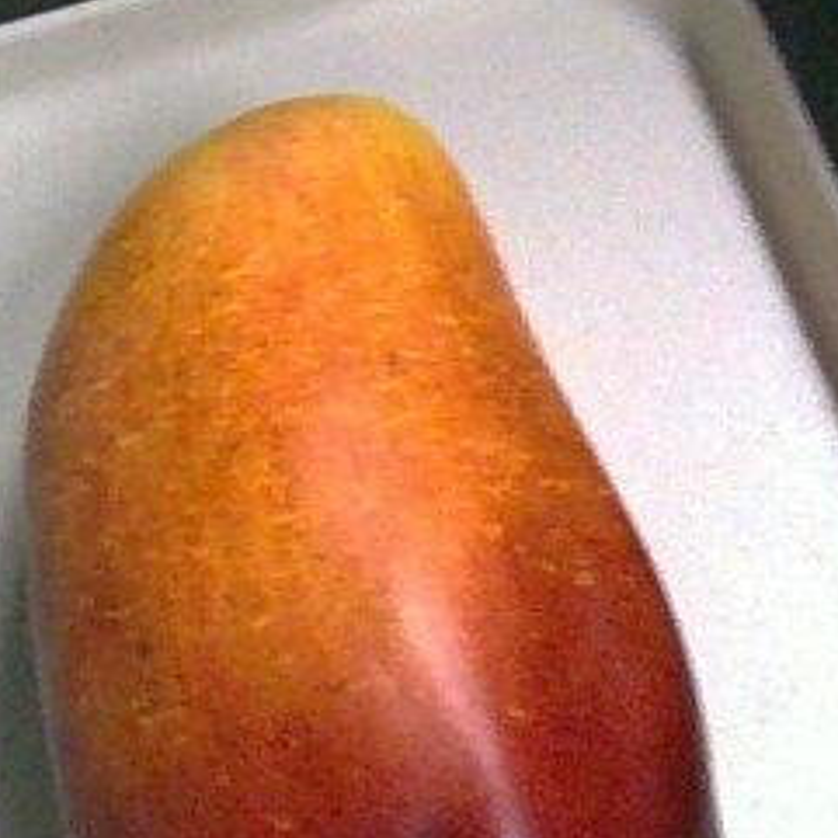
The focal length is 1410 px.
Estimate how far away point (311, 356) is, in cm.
12.6
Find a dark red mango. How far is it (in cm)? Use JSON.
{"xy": [366, 638], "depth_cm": 11.3}
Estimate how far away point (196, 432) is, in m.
0.124
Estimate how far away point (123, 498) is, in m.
0.124
